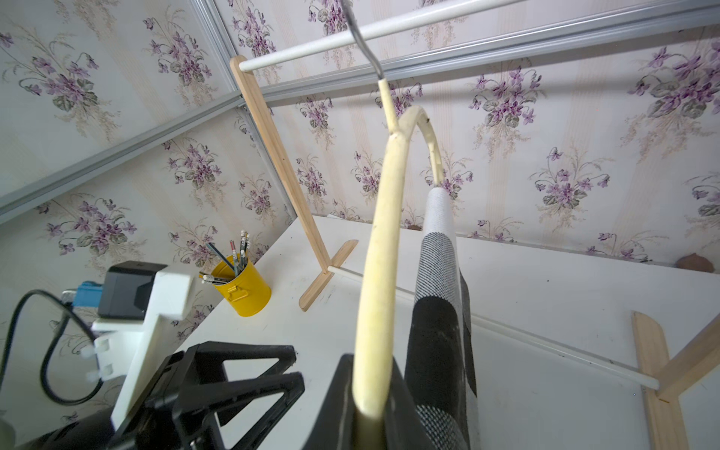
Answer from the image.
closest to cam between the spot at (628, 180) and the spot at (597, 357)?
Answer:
The spot at (597, 357)
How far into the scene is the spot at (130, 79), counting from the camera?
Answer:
51.8 centimetres
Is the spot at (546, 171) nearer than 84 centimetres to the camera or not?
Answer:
Yes
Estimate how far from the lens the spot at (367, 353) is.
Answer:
7.2 centimetres
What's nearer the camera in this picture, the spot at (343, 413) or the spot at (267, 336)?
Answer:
The spot at (343, 413)
